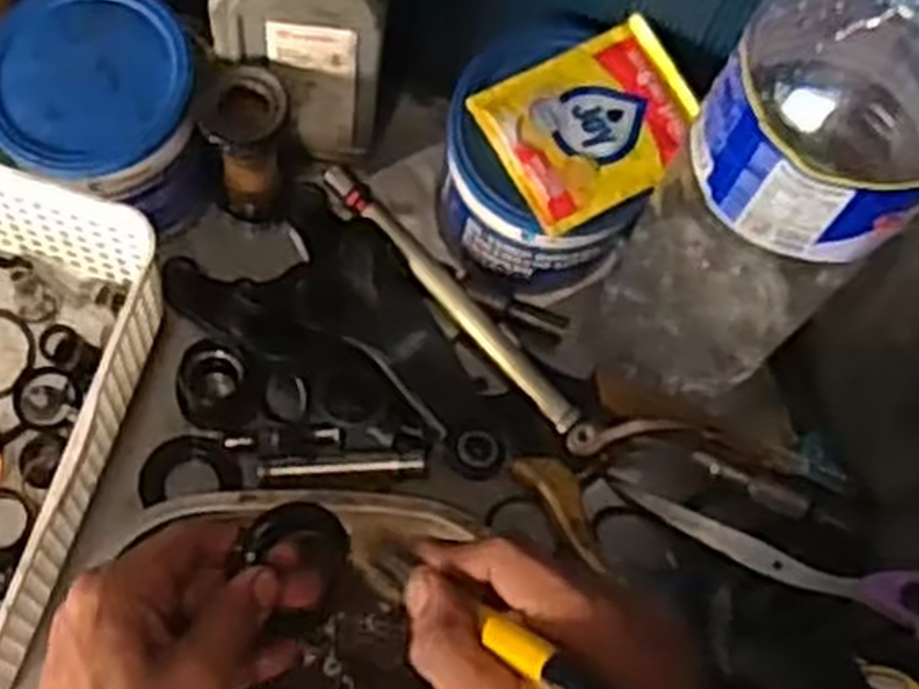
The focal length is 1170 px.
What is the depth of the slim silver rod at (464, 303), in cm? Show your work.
Opposite edges: (328, 168), (595, 448)
True size ≈ 19.8 cm
Size in the image = √((595 − 328)² + (448 − 168)²) = 387 px
Depth = focal length × true size / size in the image = 1170 × 19.8 / 387 = 59.9 cm
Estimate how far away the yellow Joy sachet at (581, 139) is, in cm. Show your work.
Opposite edges: (505, 173), (685, 79)
True size ≈ 9.5 cm
Size in the image = √((685 − 505)² + (173 − 79)²) = 203 px
Depth = focal length × true size / size in the image = 1170 × 9.5 / 203 = 54.8 cm
